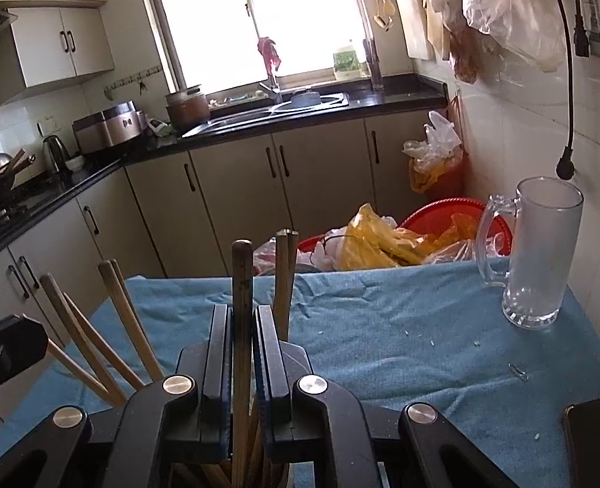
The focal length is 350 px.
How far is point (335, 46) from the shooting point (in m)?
1.688

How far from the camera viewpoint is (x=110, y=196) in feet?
4.526

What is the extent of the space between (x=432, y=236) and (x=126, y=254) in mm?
1286

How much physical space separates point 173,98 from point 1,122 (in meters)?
0.941

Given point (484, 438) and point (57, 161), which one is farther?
point (57, 161)

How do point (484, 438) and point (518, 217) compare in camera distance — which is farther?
point (518, 217)

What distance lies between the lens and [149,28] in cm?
161.5

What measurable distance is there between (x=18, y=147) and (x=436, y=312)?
6.356 feet

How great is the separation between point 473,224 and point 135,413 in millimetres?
859

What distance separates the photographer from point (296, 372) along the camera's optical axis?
9.1 centimetres

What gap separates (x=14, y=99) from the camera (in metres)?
1.230

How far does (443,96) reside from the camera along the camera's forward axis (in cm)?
117.2

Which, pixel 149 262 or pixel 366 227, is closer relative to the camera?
pixel 366 227

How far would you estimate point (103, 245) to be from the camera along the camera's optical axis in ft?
4.308

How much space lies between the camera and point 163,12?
5.411 feet

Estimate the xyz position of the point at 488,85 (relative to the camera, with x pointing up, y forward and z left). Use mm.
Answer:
(397, 769, -518)

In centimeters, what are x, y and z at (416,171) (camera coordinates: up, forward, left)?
(23.5, 113.5, -40.0)

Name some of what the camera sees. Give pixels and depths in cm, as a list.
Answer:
- blue towel (387,331): 39.7 cm
